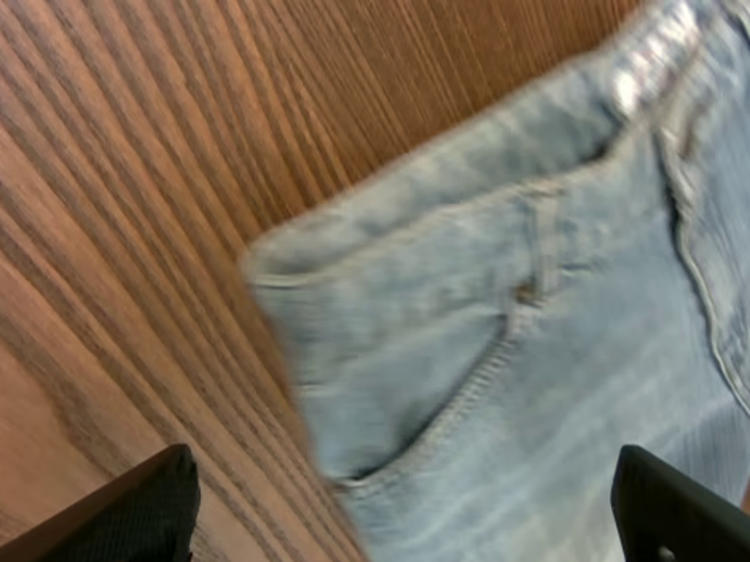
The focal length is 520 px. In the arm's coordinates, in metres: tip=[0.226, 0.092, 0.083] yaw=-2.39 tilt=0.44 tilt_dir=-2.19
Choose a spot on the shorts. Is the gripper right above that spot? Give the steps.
Shorts: pixel (617, 276)
Spot straight below the gripper: (286, 289)
Gap right in the image ≈ 0.158 m
Gap up in the image ≈ -0.019 m (measured parallel to the ground, though from here the point appears above the landing spot)
Image right, in the arm's axes = (cos(yaw), sin(yaw)) = (cos(-2.39), sin(-2.39)) = (-0.731, -0.683)
Image up, in the arm's axes = (-sin(yaw), cos(yaw)) = (0.683, -0.731)
Move = gap right × image right + gap up × image up = 0.158 × (-0.731, -0.683) + (-0.019) × (0.683, -0.731) = (-0.128, -0.094) m
Goal = tip + move = (0.226, 0.092) + (-0.128, -0.094) = (0.098, -0.002) m
Distance to move = √((-0.128)² + (-0.094)²) = 0.159 m
Lined up (within 0.02 m)? 0.159 ≥ 0.02, so no
